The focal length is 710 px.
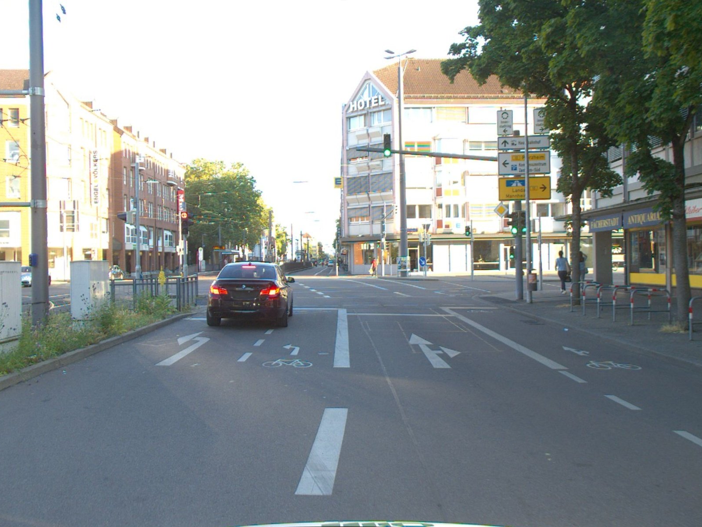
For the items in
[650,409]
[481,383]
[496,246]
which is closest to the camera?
[650,409]

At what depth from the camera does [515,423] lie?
7155 mm

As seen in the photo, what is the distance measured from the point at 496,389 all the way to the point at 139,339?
779 cm

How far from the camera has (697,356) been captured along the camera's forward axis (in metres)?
11.6

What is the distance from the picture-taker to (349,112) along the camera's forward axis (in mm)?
73756

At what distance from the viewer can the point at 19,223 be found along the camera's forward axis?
222ft

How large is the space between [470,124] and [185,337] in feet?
196

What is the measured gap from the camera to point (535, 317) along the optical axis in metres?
19.9

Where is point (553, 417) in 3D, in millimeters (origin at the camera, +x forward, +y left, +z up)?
(7446, -2113, -1533)

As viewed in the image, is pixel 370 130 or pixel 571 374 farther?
pixel 370 130

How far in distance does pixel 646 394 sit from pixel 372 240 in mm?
62730

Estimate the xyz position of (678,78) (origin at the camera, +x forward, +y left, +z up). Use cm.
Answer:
(1210, -556, 299)

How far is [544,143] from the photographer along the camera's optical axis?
2681 cm

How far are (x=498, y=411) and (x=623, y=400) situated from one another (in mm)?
1833

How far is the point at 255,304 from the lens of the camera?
51.8 ft

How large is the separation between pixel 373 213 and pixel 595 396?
6335cm

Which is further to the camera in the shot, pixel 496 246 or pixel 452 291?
pixel 496 246

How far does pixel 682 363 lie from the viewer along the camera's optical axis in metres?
11.3

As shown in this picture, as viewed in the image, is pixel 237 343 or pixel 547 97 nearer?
pixel 237 343

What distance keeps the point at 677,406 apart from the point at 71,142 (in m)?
71.6

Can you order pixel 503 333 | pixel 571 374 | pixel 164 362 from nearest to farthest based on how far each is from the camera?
pixel 571 374 < pixel 164 362 < pixel 503 333

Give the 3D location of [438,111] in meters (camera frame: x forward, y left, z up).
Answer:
(70.03, -8.63, 14.32)

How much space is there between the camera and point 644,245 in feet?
92.9
